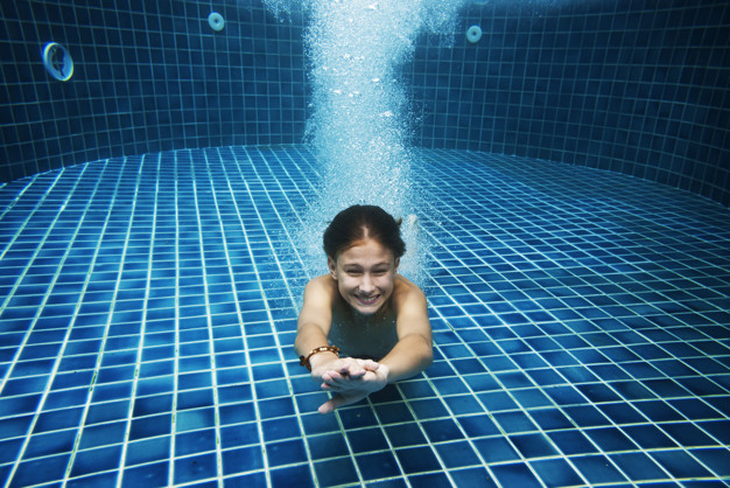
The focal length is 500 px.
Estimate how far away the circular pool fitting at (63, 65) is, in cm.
484.4
